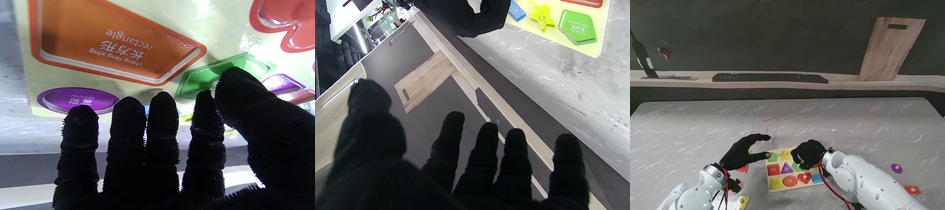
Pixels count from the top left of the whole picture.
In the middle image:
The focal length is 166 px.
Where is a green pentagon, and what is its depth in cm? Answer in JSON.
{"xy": [577, 27], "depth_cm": 19.0}
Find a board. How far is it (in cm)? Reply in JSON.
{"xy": [593, 50], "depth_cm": 19.5}
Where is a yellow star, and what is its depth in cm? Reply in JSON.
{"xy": [541, 19], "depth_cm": 23.0}
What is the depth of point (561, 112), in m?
0.42
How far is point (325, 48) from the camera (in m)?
2.85
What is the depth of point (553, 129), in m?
0.49
